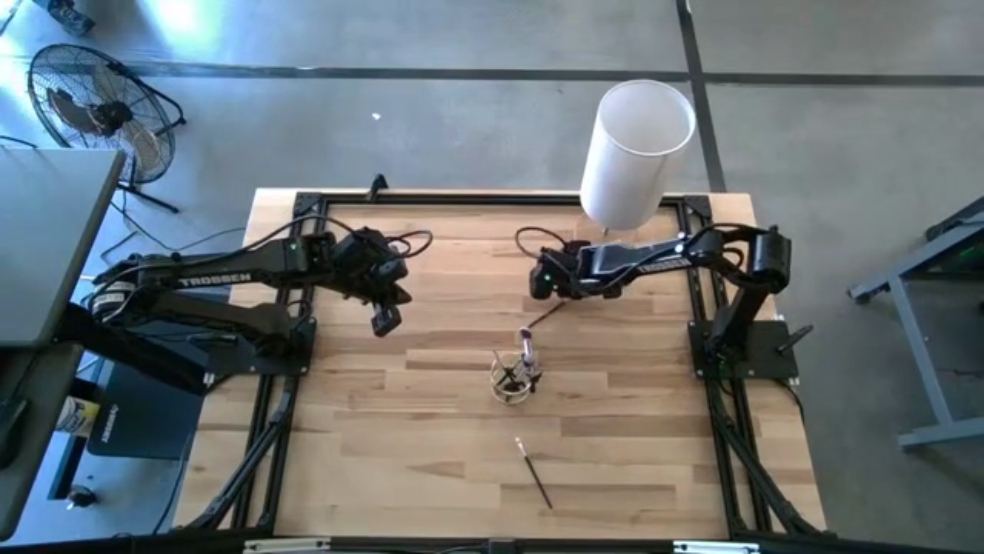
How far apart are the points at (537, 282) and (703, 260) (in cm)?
35.9
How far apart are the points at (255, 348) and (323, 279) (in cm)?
30.9
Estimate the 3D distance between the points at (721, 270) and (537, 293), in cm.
37.4
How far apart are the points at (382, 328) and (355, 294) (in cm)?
7.4
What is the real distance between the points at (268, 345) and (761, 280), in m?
0.83
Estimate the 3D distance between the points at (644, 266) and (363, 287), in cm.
46.7
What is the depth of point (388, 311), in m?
0.83
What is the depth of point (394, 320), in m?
0.83
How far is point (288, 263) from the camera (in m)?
0.72
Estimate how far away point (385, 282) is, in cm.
83.9
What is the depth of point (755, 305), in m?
0.79
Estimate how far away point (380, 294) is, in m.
0.86
